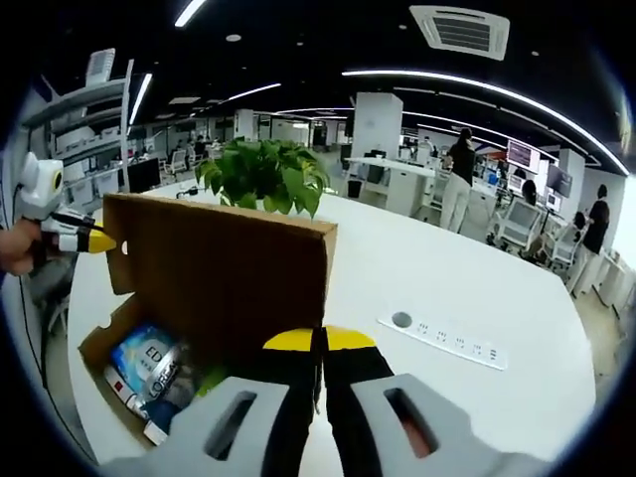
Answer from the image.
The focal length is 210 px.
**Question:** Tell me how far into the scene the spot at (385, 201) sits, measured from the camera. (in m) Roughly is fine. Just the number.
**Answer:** 3.8

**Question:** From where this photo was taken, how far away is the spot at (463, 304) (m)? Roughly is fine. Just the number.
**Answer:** 0.4

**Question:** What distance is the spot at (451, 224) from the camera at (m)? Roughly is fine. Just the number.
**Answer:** 2.2

